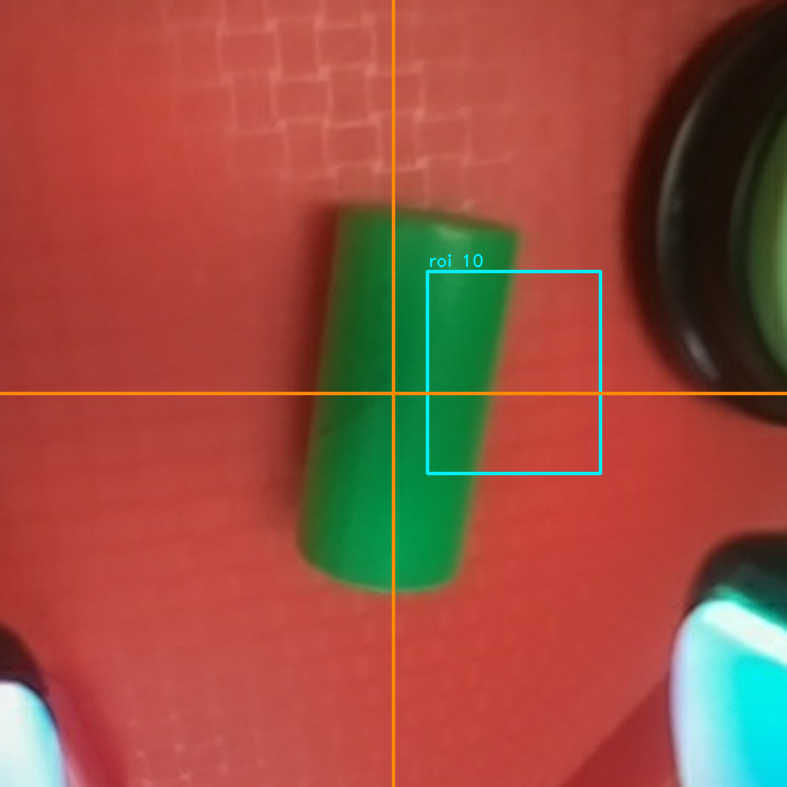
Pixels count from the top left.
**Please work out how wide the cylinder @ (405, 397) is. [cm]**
My estimate is 2.8 centimetres.

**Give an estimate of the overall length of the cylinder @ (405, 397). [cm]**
Somewhere around 6.1 centimetres.

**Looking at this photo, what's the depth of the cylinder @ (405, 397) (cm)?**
About 13.1 centimetres.

